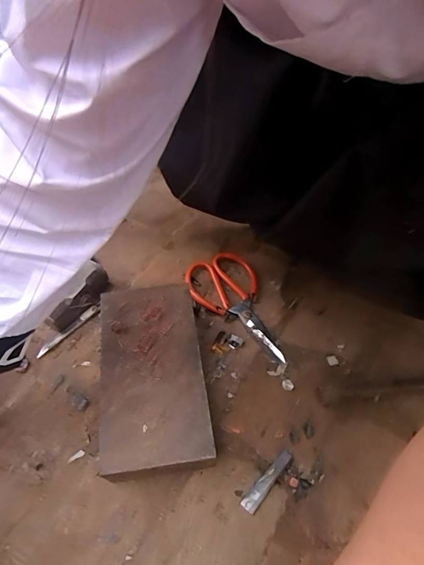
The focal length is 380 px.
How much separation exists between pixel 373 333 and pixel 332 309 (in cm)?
6.6

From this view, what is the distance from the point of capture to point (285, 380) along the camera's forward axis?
0.487 meters

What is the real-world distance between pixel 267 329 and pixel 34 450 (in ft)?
1.092

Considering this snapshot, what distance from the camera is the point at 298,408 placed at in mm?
463

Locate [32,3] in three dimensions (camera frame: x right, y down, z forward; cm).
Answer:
(-9.3, -14.4, 19.9)

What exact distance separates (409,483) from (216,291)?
38.6 cm

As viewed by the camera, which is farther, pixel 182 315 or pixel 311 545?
pixel 182 315

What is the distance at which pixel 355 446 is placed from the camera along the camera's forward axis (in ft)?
1.426

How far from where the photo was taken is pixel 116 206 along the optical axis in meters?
0.303

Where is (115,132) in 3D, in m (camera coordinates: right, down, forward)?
(-0.065, -0.101, 0.257)

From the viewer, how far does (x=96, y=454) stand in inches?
17.14

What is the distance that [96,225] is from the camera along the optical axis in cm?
30.1

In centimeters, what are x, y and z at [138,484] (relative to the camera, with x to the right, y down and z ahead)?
(-8.3, 22.8, 41.3)

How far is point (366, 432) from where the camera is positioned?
1.461ft

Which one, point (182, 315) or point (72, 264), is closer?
point (72, 264)

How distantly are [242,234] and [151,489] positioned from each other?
0.420 m

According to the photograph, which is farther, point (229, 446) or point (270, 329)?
point (270, 329)

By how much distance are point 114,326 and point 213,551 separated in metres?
0.268

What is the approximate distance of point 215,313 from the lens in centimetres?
55.3

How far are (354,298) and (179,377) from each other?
306mm

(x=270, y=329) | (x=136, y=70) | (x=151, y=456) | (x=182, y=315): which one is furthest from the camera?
(x=270, y=329)

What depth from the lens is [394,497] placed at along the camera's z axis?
0.740ft

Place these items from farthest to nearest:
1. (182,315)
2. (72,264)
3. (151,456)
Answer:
1. (182,315)
2. (151,456)
3. (72,264)
